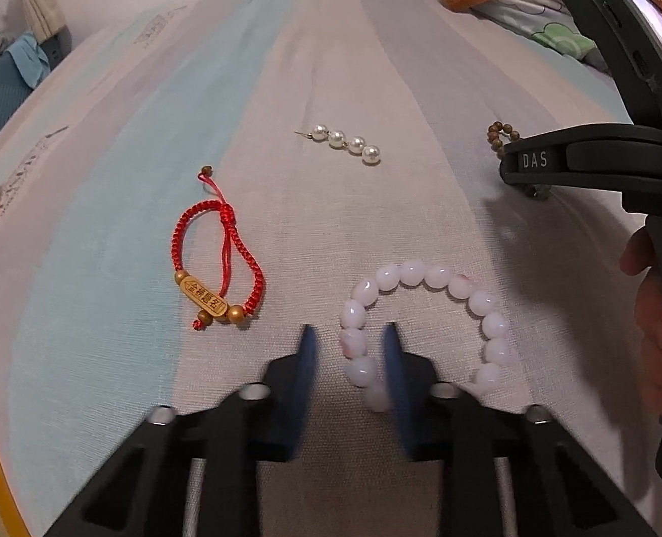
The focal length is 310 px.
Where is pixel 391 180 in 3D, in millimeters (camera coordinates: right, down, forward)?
(34, -51, 171)

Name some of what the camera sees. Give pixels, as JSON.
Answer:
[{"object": "pink bead bracelet", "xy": [432, 328]}]

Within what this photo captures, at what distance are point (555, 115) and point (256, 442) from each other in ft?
1.161

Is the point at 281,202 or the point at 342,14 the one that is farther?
the point at 342,14

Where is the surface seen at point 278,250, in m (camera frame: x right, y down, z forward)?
(-0.025, -0.009, 0.148)

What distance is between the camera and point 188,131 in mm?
223

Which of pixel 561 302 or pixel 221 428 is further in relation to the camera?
pixel 561 302

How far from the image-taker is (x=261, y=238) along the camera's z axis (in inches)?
6.01

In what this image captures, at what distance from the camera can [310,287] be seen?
0.448 feet

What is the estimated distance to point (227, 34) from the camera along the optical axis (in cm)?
40.2

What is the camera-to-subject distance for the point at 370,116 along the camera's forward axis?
213 mm

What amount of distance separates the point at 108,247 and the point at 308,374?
0.154 metres

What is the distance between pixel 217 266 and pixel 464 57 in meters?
0.389

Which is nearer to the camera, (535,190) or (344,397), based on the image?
(344,397)

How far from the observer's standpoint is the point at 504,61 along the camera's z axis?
12.11 inches

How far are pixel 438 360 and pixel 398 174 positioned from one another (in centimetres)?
11.0

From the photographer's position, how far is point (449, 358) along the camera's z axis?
115 mm

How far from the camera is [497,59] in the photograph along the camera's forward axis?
1.019 ft
